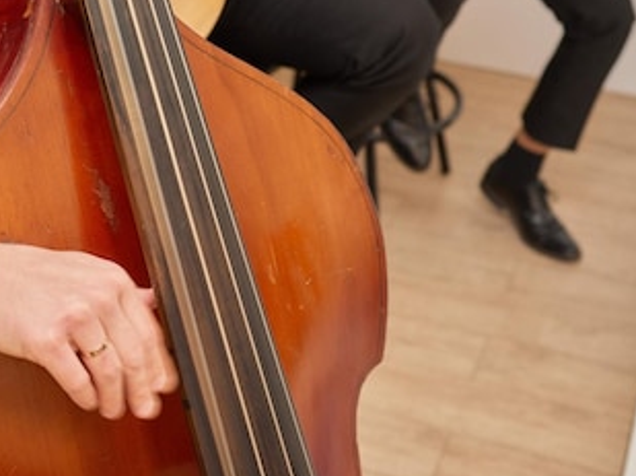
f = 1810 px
Query: How wide is the black dress shoe seen at (532, 217) where the fingers would close on it, in m?
Result: approx. 0.09 meters
